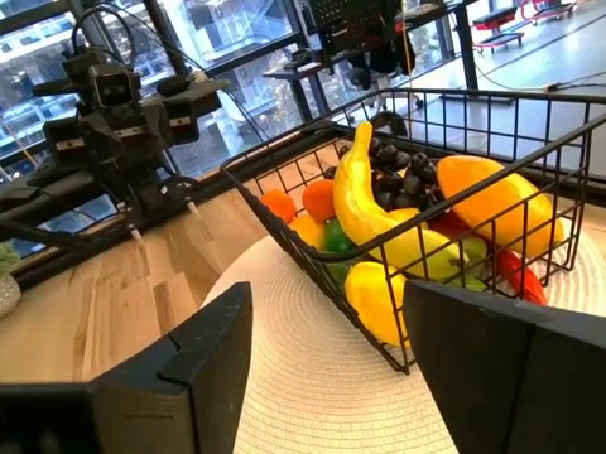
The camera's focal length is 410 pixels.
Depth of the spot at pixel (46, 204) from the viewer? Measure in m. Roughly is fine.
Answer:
about 0.94 m
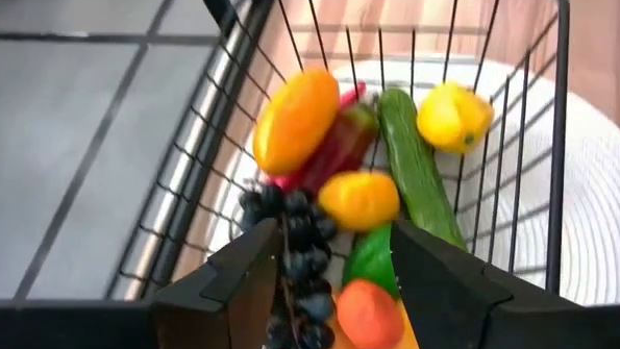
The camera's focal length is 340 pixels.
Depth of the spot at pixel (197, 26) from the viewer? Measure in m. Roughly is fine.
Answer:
about 1.81 m
